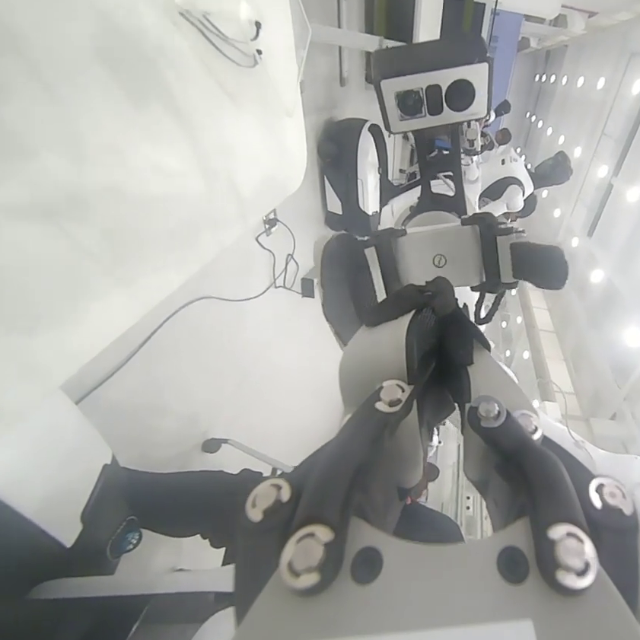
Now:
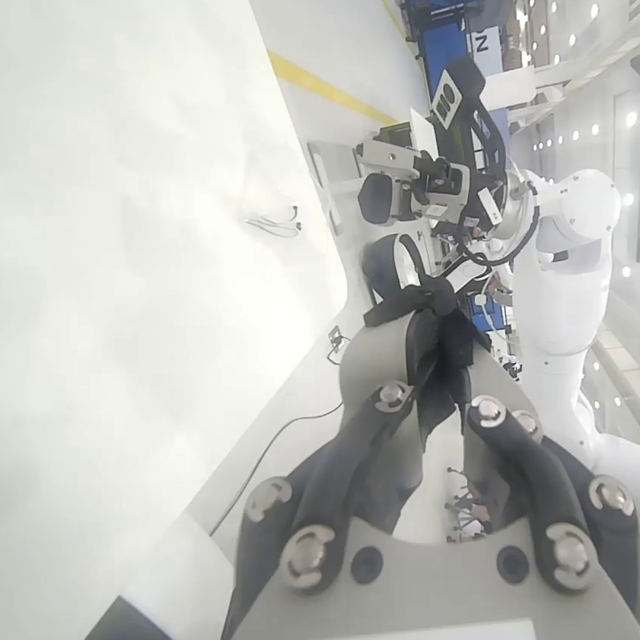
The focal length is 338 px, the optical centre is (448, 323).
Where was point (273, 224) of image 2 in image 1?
[222, 35]
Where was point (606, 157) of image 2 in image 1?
[599, 118]
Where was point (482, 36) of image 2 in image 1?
out of view
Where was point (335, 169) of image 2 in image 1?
[311, 3]
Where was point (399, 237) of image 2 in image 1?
[368, 125]
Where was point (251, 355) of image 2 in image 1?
[163, 221]
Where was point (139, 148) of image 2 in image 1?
out of view
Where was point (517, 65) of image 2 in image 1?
out of view
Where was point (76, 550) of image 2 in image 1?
out of view
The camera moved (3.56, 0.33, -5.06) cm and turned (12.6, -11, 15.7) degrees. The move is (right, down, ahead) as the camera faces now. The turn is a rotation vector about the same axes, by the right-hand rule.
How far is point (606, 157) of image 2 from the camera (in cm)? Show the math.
Same point in image 1: (599, 118)
Lens distortion: small
With the camera's turn undone = (599, 118) rotated by (-12.6, 11, -15.7) degrees = (608, 156)
Parallax in x = 608 − 606 = 2 px, too small to triangulate
Depth by eye ≈ 627.6 cm
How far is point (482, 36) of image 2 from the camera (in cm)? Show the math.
Same point in image 1: out of view, so can't triangulate
Depth by eye ≈ 510.1 cm
